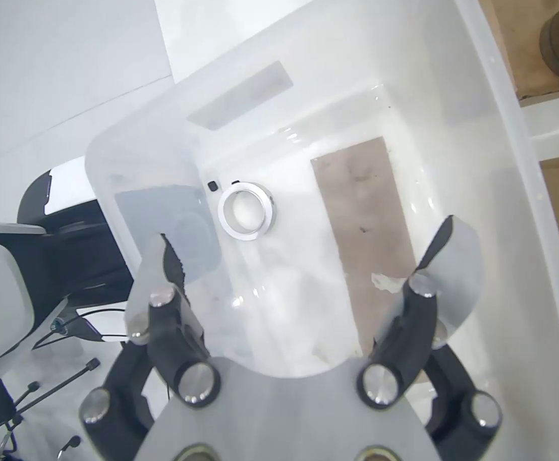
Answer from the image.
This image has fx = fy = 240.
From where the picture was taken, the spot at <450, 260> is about 0.077 metres away.
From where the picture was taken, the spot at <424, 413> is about 0.210 metres away.
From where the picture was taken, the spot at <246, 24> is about 0.186 metres away.
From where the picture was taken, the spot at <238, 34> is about 0.189 metres away.
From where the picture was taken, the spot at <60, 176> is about 0.725 metres away.
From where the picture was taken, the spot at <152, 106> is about 0.116 metres away.
